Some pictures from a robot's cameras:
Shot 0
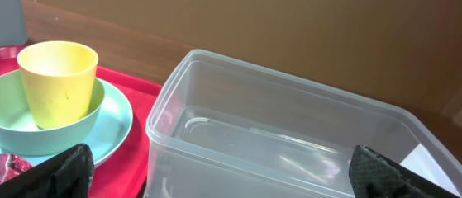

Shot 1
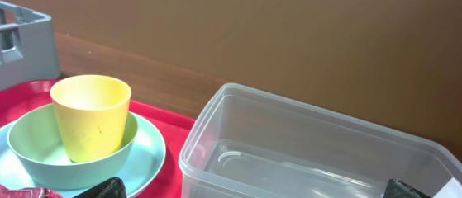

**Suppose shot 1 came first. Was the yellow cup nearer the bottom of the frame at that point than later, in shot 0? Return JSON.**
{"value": "yes"}

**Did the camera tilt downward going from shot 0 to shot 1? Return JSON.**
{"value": "no"}

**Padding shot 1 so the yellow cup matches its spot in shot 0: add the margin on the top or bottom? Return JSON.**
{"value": "bottom"}

